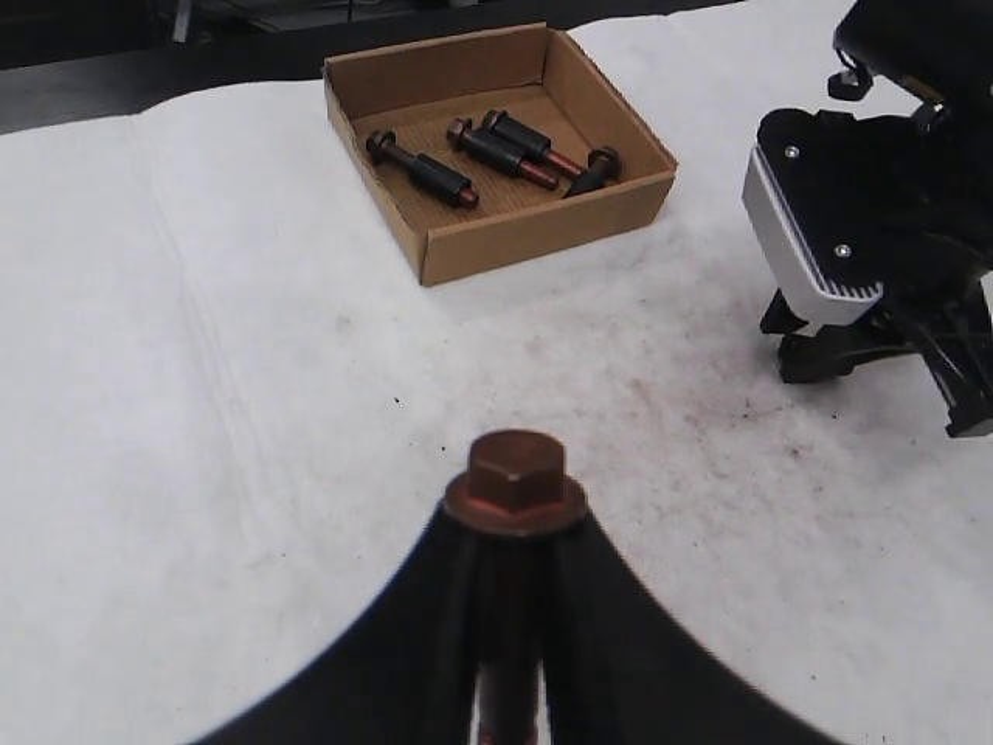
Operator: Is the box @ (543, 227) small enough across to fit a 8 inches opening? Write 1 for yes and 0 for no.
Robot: 1
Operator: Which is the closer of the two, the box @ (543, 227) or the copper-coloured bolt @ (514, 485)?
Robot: The copper-coloured bolt
